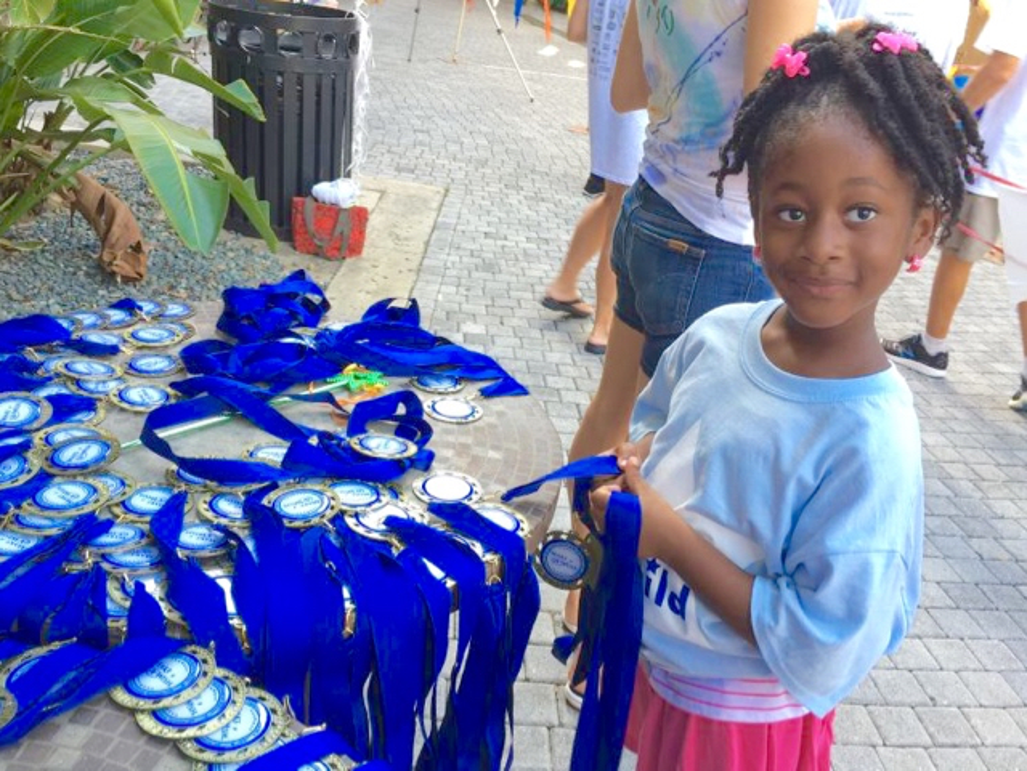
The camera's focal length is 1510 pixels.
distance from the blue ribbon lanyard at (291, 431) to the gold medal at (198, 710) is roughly thirty-seven centimetres
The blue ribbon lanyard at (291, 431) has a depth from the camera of one hundred thirty-five centimetres.
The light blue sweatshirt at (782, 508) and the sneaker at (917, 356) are two hundred twenty-five centimetres apart.
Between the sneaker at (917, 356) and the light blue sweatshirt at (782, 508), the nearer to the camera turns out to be the light blue sweatshirt.
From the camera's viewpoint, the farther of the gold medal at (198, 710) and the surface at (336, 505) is the surface at (336, 505).
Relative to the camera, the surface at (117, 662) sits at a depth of one hundred five centimetres.
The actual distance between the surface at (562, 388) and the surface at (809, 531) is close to one hundred seventy centimetres.
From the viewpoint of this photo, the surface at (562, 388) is two hundred eighty-two centimetres away.
